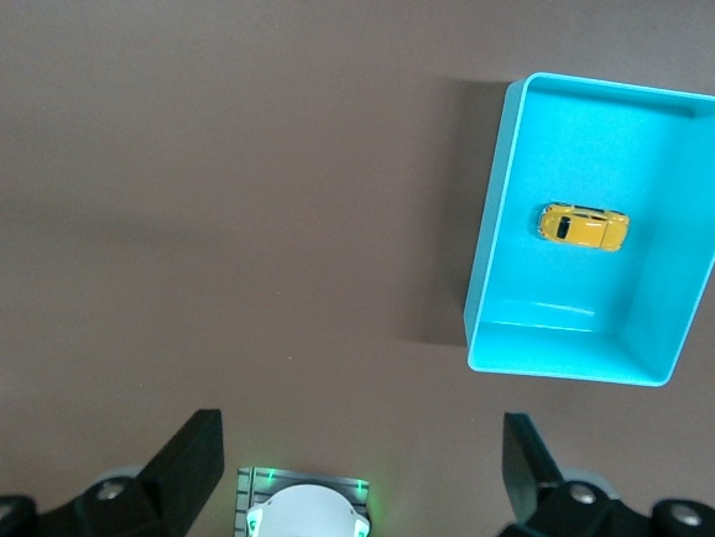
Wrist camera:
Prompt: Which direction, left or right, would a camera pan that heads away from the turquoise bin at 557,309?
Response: left

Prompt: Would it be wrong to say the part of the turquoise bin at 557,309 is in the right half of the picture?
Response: no

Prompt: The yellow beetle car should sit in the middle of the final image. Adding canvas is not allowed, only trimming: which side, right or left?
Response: left

